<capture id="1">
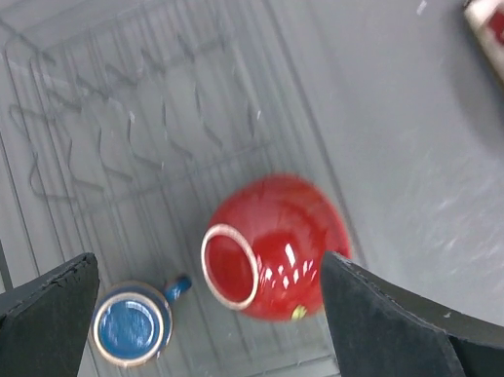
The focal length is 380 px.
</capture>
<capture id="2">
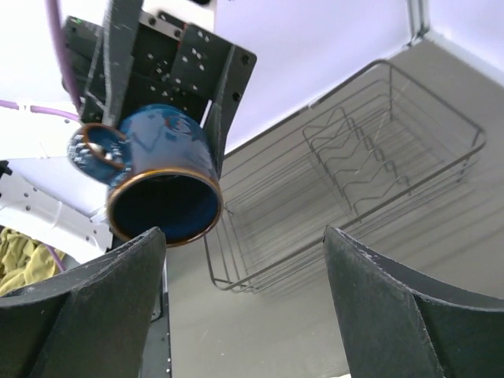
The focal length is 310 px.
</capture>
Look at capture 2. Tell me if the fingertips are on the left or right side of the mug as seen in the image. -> right
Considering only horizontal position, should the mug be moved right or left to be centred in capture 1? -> right
